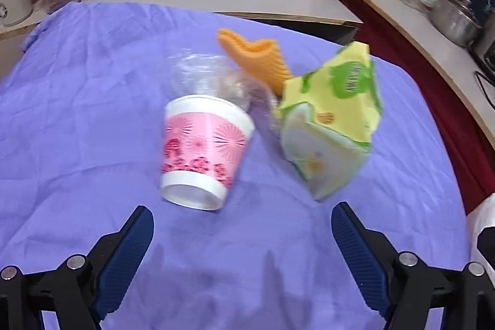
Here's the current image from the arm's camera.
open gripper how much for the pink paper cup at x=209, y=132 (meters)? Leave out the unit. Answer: 0.065
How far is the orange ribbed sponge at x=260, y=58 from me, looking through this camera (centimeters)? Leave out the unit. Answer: 20.0
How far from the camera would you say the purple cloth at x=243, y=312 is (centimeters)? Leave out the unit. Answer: 17.3
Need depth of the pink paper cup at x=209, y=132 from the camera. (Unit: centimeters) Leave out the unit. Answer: 20.9
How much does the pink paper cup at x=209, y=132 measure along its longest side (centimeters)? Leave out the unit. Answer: 9.7
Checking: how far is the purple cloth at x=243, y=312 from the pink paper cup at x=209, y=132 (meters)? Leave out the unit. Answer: 0.147
